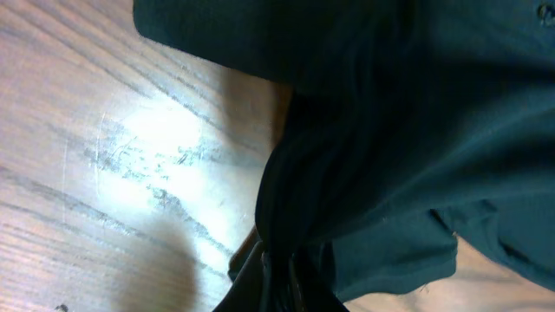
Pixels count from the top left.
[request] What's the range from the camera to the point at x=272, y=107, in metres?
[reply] 0.152 metres
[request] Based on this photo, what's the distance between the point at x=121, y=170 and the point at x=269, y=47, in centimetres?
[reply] 10.1 centimetres
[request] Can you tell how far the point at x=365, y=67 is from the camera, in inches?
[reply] 5.9 inches
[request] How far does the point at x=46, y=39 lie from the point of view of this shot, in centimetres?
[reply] 12.5 centimetres
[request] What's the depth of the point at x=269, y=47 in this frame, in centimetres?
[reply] 13.9 centimetres
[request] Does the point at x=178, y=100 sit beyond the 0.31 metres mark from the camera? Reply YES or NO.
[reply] NO
